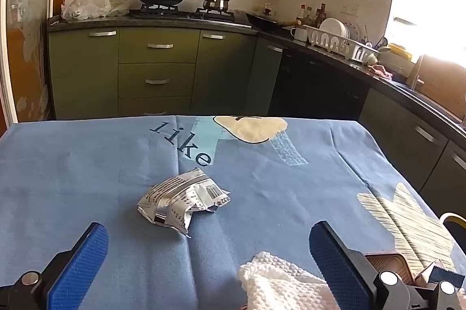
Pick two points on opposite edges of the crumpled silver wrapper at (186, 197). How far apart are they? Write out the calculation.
Actual size ≈ 6.8 cm
Edge pixels: (154, 224), (210, 178)
Size in the image = √((210 - 154)² + (224 - 178)²) = 72 px
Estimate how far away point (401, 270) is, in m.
0.17
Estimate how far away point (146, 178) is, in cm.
25.7
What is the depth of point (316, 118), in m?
1.13
